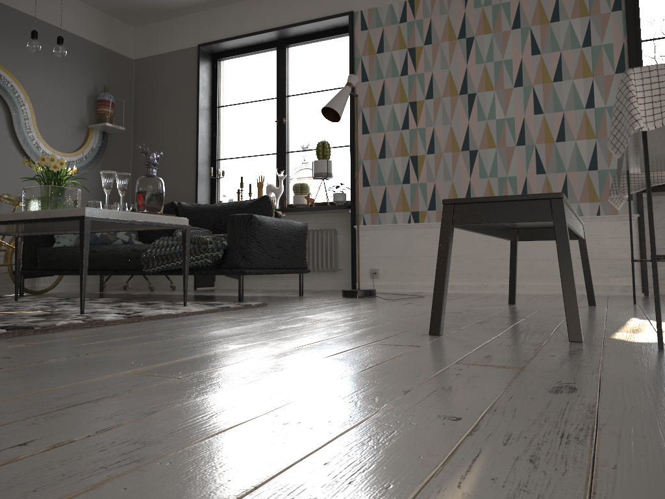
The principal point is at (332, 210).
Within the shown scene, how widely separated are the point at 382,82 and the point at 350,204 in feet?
3.80

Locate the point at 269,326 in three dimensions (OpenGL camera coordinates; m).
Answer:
(-0.24, -0.45, -2.23)

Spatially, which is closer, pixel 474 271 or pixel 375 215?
pixel 474 271

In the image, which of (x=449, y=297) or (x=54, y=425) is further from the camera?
(x=449, y=297)

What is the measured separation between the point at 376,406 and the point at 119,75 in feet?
20.6

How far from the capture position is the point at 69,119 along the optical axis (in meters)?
5.79

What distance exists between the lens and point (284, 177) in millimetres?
5717

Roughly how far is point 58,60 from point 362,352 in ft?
17.6

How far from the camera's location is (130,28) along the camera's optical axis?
6615 millimetres

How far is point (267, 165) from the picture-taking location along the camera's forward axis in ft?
140

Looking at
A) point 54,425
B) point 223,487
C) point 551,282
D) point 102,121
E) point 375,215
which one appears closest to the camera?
point 223,487

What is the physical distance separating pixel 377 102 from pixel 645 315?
3.17 m

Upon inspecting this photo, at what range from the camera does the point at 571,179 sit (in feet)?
14.7

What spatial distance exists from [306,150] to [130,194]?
2.17m

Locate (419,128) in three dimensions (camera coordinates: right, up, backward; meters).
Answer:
(0.77, 0.72, -5.06)

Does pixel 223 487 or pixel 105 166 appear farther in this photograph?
pixel 105 166

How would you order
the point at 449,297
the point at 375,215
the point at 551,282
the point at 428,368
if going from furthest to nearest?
the point at 375,215 > the point at 551,282 > the point at 449,297 > the point at 428,368

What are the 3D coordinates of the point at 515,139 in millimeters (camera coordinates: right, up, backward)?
(1496, 578, -4686)

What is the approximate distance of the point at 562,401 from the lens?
97 centimetres

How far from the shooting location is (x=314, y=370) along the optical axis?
4.20ft

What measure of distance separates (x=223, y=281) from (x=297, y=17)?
111 inches

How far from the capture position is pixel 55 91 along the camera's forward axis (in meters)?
5.66

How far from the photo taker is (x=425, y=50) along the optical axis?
5.09 meters
